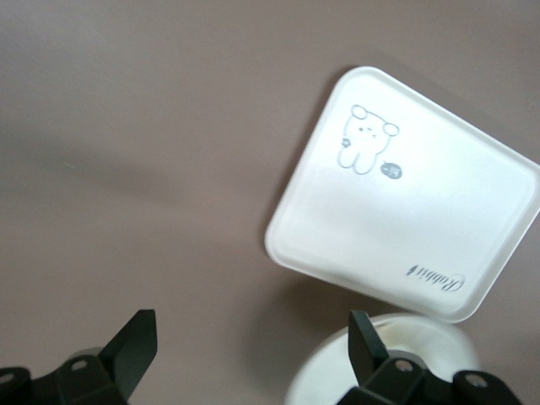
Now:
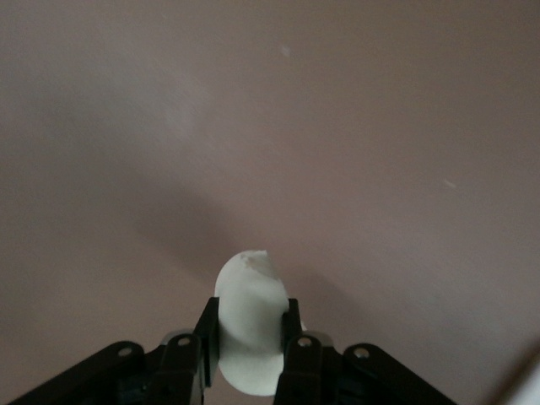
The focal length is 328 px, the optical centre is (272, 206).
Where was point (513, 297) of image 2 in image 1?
[299, 38]
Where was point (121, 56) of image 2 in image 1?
out of view
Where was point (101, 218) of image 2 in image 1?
out of view
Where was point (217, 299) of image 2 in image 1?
on the gripper
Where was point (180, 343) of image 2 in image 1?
on the gripper
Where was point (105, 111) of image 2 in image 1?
out of view
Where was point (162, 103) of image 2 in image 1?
out of view
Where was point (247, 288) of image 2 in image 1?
out of view
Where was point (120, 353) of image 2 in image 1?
on the gripper
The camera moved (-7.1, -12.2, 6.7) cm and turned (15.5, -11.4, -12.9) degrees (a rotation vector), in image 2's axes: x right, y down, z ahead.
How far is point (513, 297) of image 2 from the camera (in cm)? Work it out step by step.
In image 1: (299, 38)
Lens distortion: small
Corrected for the turn = (299, 38) rotated by (-15.5, 11.4, 12.9) degrees = (387, 150)
Disparity in y = 150 - 297 = -147 px
Pixels from centre = 150 - 206 = -56 px
Depth = (focal length * move down - pixels from centre * move ahead) / disparity = (328 * (-12.2) - (-56) * 6.7) / (-147) = (-4001.6 - (-375.2)) / (-147) = -3626.4 / (-147) = 24.7 cm
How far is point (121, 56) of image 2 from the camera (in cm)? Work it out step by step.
In image 1: out of view, so can't triangulate
Depth by eye ~ 24.7 cm
